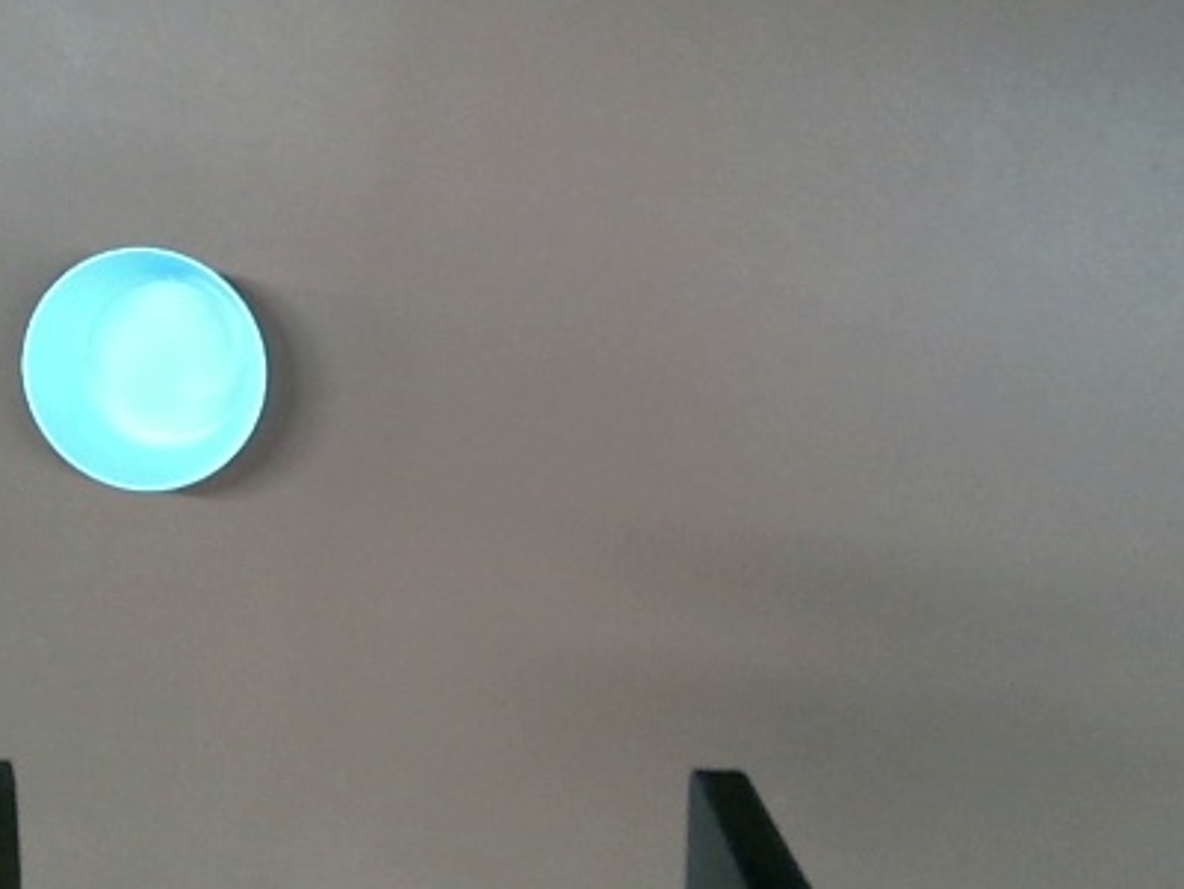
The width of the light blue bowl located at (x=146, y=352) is 12.3 cm.
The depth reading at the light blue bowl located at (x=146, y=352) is 59.5 cm.
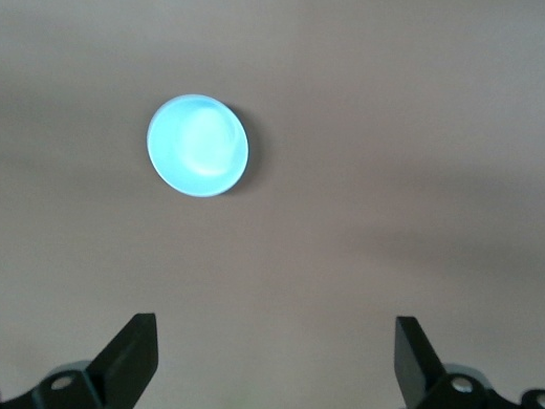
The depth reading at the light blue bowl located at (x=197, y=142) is 51.7 cm.
